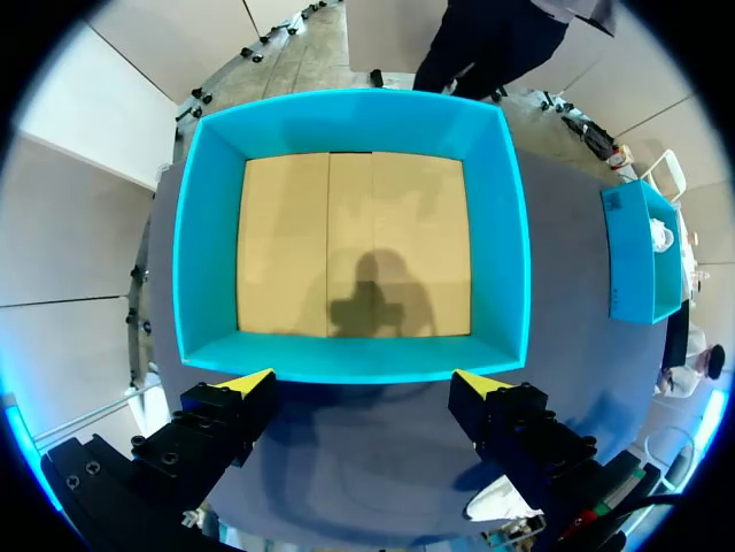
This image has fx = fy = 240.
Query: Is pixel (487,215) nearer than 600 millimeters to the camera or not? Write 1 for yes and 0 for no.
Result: 1
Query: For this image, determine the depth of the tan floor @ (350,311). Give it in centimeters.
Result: Around 34.1 centimeters.
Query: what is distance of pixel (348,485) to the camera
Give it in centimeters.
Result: Around 34.6 centimeters.
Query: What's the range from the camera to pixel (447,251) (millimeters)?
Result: Around 341 millimeters.
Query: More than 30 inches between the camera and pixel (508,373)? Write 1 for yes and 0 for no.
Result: 0
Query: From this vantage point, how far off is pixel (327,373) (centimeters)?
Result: Around 21.0 centimeters.
